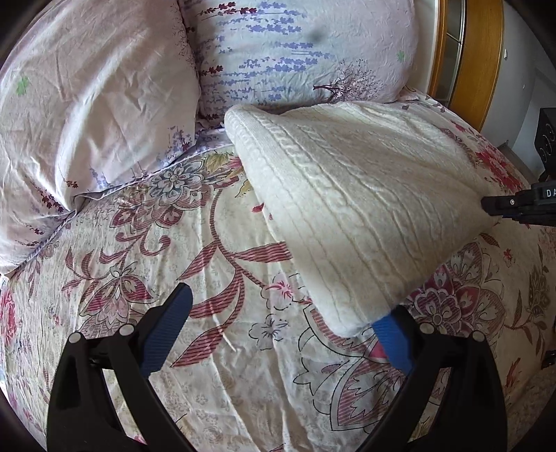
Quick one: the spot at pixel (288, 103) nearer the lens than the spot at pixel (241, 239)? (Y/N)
N

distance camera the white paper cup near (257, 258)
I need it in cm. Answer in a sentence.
There isn't a white paper cup in this view.

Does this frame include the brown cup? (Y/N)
N

